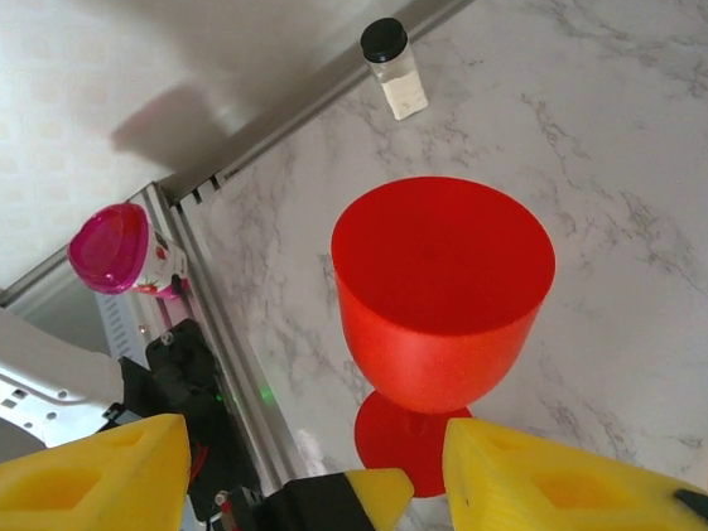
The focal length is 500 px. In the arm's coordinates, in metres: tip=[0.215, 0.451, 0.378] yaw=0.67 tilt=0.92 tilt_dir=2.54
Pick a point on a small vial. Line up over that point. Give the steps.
Small vial: pixel (384, 39)
Spot straight below the gripper: (481, 470)
Gap right in the image ~ -0.028 m
Gap up in the image ~ 0.368 m
Image right, in the arm's axes = (cos(yaw), sin(yaw)) = (cos(0.67), sin(0.67)) = (0.784, 0.621)
Image up, in the arm's axes = (-sin(yaw), cos(yaw)) = (-0.621, 0.784)
Move = gap right * image right + gap up * image up = -0.028 * (0.784, 0.621) + 0.368 * (-0.621, 0.784) = (-0.250, 0.271) m
Target = tip + move = (0.215, 0.451) + (-0.250, 0.271) = (-0.035, 0.722) m
Length of the move = sqrt((-0.250)**2 + 0.271**2) = 0.369 m
Lined up before the move (within 0.02 m)? 0.369 >= 0.02, so no
